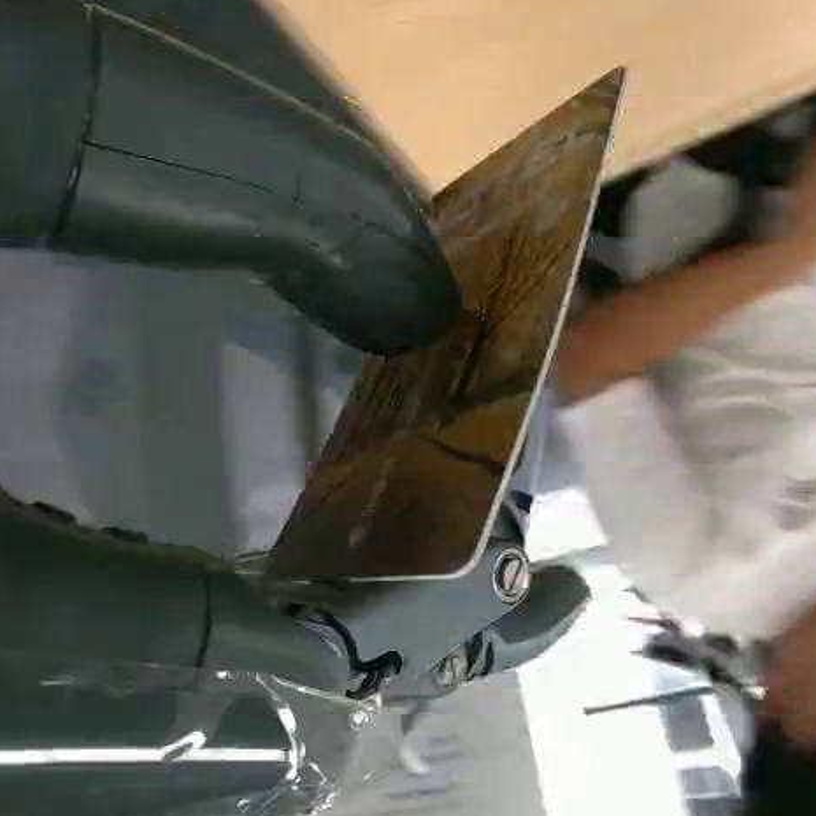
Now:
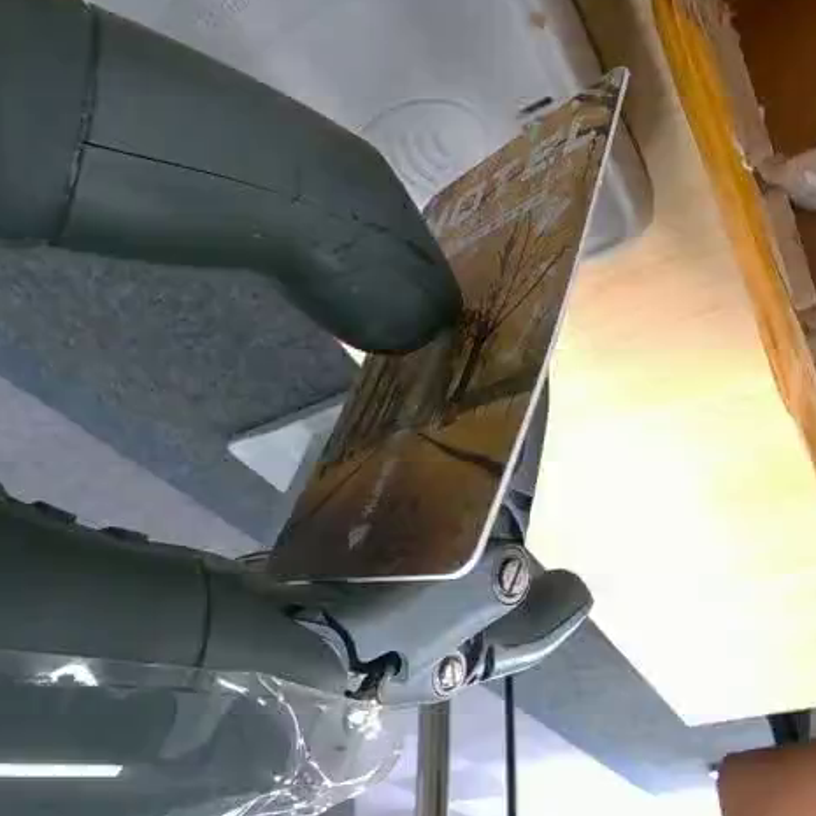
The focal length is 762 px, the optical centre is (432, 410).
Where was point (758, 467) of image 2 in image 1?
out of view
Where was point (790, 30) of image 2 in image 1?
out of view
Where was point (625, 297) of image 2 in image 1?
out of view
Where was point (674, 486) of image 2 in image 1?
out of view
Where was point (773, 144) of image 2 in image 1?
out of view
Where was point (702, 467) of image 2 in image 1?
out of view
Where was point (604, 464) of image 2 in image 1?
out of view
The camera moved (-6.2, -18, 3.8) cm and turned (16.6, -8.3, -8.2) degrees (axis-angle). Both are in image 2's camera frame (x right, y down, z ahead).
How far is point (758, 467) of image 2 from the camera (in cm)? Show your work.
Match in image 1: out of view, so can't triangulate
Depth by eye ~ 31.3 cm
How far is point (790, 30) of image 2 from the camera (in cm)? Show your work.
Match in image 1: out of view, so can't triangulate
Depth by eye ~ 13.7 cm
